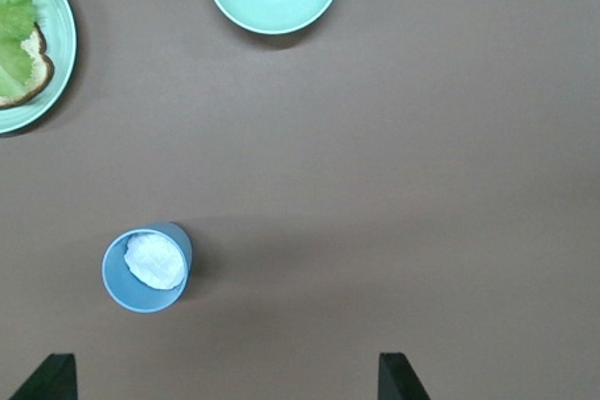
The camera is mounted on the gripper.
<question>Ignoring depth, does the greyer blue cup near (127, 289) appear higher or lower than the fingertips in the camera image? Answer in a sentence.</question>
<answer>The greyer blue cup near (127, 289) is higher in the camera image.</answer>
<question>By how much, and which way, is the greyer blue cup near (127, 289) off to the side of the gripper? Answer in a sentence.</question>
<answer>To line the gripper up with the greyer blue cup near (127, 289), it needs to move 4.8 inches to the left.</answer>
